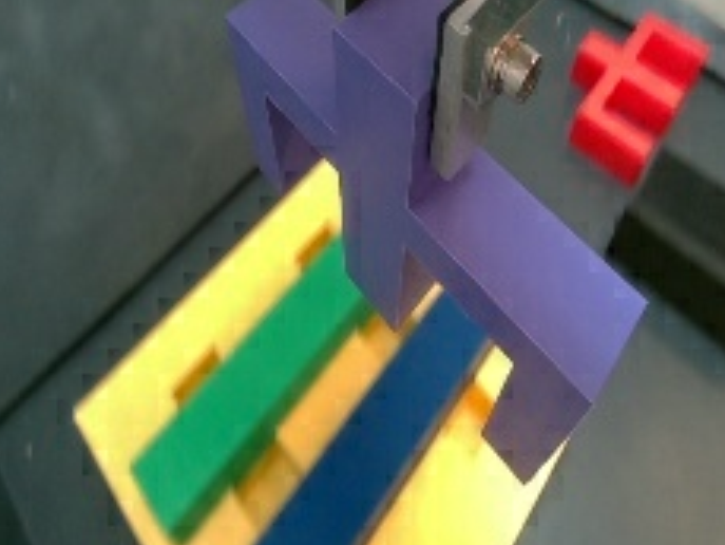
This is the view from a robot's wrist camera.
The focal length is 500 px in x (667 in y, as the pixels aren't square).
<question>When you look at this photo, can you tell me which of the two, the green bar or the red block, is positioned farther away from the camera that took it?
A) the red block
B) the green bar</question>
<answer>A</answer>
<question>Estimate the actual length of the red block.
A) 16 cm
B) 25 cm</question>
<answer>A</answer>
